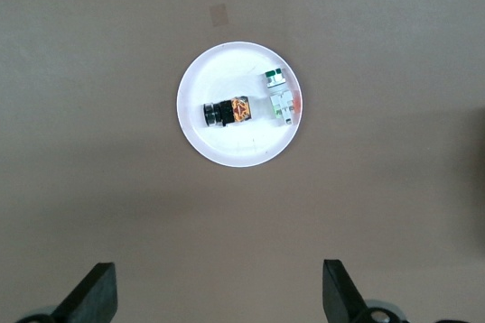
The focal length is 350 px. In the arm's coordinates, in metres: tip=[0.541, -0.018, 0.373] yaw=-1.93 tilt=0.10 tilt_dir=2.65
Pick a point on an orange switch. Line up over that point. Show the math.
Orange switch: pixel (228, 111)
Spot straight below the gripper: (240, 130)
Error right in the image ≈ -0.017 m
Error up in the image ≈ 0.033 m
Image right, in the arm's axes = (cos(yaw), sin(yaw)) = (cos(-1.93), sin(-1.93)) = (-0.352, -0.936)
Image up, in the arm's axes = (-sin(yaw), cos(yaw)) = (0.936, -0.352)
Move = error right × image right + error up × image up = -0.017 × (-0.352, -0.936) + 0.033 × (0.936, -0.352) = (0.037, 0.004) m
New position = tip + move = (0.541, -0.018) + (0.037, 0.004) = (0.578, -0.014) m
Length of the move = √(0.037² + 0.004²) = 0.037 m
Lined up to begin with (within 0.02 m)? 0.037 ≥ 0.02, so no
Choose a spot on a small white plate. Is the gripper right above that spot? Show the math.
Small white plate: pixel (223, 69)
Spot straight below the gripper: (240, 130)
Error right in the image ≈ -0.024 m
Error up in the image ≈ 0.092 m
Image right, in the arm's axes = (cos(yaw), sin(yaw)) = (cos(-1.93), sin(-1.93)) = (-0.352, -0.936)
Image up, in the arm's axes = (-sin(yaw), cos(yaw)) = (0.936, -0.352)
Move = error right × image right + error up × image up = -0.024 × (-0.352, -0.936) + 0.092 × (0.936, -0.352) = (0.095, -0.010) m
New position = tip + move = (0.541, -0.018) + (0.095, -0.010) = (0.636, -0.028) m
Length of the move = √(0.095² + (-0.010)²) = 0.096 m
Lined up (within 0.02 m)? 0.096 ≥ 0.02, so no
